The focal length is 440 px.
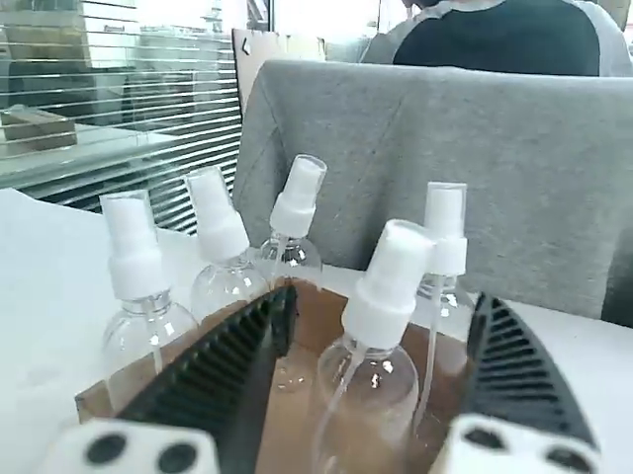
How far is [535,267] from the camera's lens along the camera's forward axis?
0.41m

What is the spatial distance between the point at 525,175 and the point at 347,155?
6.66 inches

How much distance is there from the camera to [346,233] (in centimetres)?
49.2

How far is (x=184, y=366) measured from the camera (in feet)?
0.31

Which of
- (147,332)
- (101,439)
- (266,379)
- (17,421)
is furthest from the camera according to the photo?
(17,421)

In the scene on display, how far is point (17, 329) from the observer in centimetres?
37.5

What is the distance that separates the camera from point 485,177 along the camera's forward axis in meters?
0.40

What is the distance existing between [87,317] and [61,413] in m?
0.11

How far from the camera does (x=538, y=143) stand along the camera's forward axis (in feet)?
1.23

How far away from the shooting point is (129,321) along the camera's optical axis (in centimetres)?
19.0

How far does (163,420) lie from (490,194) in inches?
14.78

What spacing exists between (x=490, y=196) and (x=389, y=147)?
104 millimetres

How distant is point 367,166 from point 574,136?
0.600ft

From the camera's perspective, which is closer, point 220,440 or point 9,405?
point 220,440

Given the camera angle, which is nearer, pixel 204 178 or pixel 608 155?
pixel 204 178

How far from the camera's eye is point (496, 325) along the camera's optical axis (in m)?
0.11

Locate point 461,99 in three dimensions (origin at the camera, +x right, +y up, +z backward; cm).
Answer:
(11.6, 11.9, -38.4)

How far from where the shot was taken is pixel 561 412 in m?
0.08

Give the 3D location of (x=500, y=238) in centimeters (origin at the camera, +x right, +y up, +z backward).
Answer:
(16.3, -0.1, -41.7)

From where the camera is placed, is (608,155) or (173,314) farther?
(608,155)

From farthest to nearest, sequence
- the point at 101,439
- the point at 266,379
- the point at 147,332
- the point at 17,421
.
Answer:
1. the point at 17,421
2. the point at 147,332
3. the point at 266,379
4. the point at 101,439

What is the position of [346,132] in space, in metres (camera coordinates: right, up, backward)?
(0.021, 0.106, -0.449)
